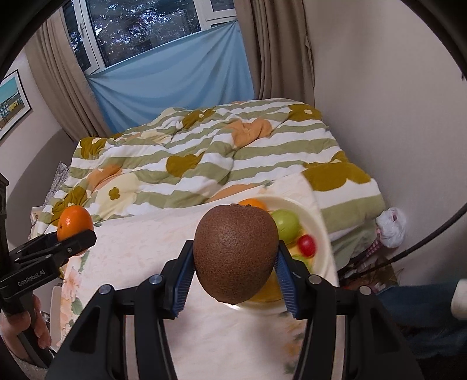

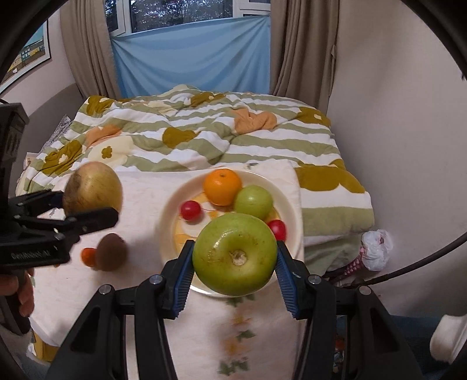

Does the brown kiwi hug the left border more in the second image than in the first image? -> yes
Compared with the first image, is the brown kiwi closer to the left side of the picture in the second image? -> yes
